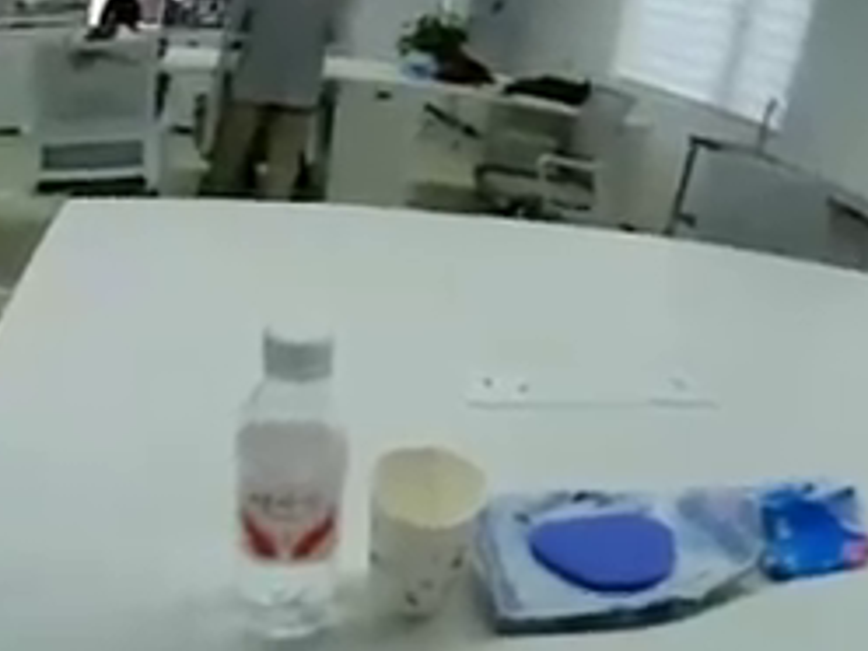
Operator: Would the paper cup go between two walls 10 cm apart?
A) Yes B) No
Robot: A
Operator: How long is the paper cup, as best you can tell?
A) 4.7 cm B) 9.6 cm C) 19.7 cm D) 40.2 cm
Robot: B
